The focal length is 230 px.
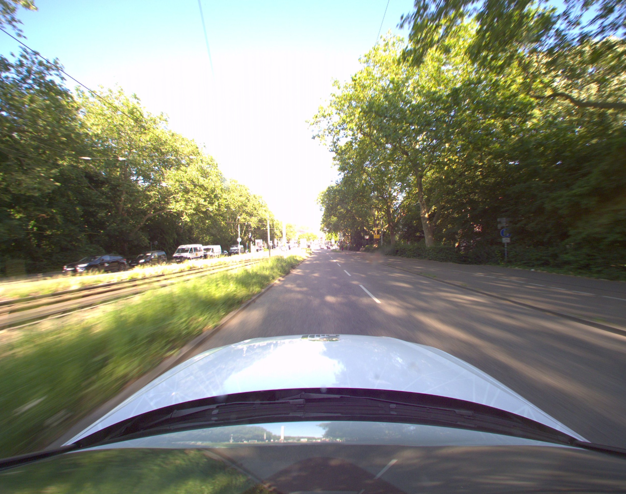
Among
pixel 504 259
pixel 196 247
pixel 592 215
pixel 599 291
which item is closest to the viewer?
pixel 599 291

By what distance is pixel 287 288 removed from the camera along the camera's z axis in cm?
849

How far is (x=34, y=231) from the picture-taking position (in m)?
20.6

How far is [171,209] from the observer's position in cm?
3498

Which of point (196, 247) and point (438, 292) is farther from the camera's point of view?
point (196, 247)

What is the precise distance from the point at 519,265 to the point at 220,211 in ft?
129

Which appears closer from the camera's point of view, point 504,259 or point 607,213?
point 607,213

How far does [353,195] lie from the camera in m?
26.4

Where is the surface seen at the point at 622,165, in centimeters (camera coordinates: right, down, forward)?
(1077, -281, 827)

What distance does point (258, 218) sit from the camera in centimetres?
6913

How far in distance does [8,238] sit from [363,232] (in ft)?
179

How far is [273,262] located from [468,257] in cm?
1743

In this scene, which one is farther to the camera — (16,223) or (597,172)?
(16,223)

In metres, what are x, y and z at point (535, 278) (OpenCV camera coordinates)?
(8.45, 1.26, 9.08)

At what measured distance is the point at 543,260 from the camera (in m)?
11.9

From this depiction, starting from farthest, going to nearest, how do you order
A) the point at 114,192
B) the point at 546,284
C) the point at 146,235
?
the point at 146,235 > the point at 114,192 > the point at 546,284

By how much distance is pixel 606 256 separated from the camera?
8.85 m

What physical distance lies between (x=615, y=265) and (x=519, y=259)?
523cm

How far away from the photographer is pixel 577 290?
22.5 ft

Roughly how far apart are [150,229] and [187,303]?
3727 centimetres

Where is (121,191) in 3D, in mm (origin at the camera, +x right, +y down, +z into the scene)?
(-23590, -6500, 28264)

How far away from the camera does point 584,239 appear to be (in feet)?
35.8

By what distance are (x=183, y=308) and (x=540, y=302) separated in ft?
27.3
